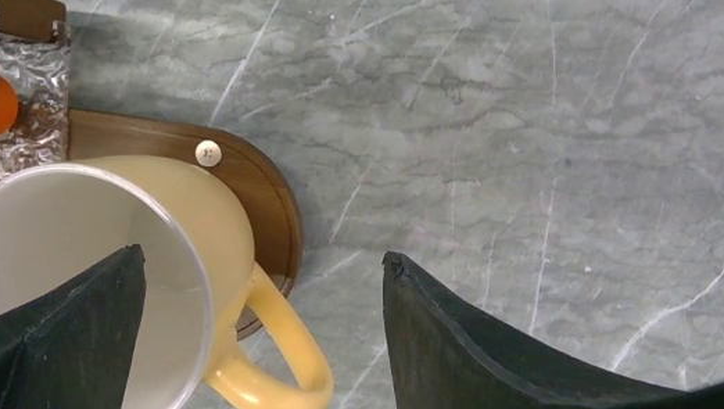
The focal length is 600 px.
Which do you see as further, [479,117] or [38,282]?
[479,117]

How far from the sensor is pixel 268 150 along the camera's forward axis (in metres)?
0.28

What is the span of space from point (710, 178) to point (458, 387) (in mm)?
239

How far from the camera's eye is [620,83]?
27.3 cm

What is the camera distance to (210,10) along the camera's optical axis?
0.887 ft

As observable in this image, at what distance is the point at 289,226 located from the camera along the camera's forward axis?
0.26 m

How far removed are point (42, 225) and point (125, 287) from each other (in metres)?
0.08

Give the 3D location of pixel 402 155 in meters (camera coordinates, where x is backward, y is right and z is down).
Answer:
(-0.279, 0.018, -0.022)

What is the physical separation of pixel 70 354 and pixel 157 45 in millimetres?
211

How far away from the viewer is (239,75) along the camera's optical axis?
0.28 meters

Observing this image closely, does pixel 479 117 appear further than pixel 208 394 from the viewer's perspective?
No

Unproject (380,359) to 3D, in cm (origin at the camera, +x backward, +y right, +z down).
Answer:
(-29.4, 0.8, 7.4)

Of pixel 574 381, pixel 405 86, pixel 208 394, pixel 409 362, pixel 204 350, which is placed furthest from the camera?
pixel 208 394

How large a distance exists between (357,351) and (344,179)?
0.08 m

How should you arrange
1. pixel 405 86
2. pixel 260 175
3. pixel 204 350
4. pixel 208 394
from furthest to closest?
1. pixel 208 394
2. pixel 405 86
3. pixel 260 175
4. pixel 204 350

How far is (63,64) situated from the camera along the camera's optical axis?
0.24 meters

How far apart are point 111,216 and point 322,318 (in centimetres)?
11.6

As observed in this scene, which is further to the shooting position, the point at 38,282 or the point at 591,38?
the point at 591,38

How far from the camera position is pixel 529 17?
0.884 feet

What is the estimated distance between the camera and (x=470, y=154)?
0.28 m

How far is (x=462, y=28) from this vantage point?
0.27m

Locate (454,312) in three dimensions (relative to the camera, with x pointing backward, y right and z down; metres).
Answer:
(-0.104, 0.015, 0.018)

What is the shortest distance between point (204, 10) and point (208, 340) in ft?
0.57
